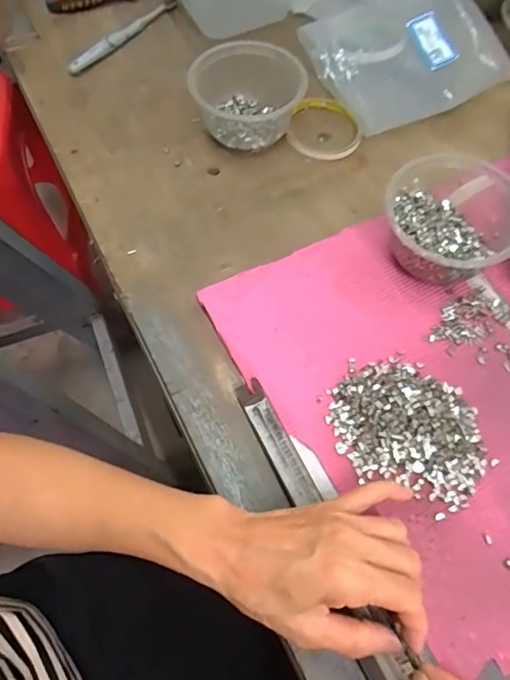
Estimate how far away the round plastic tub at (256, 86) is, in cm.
53.2
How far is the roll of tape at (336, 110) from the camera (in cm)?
54.8
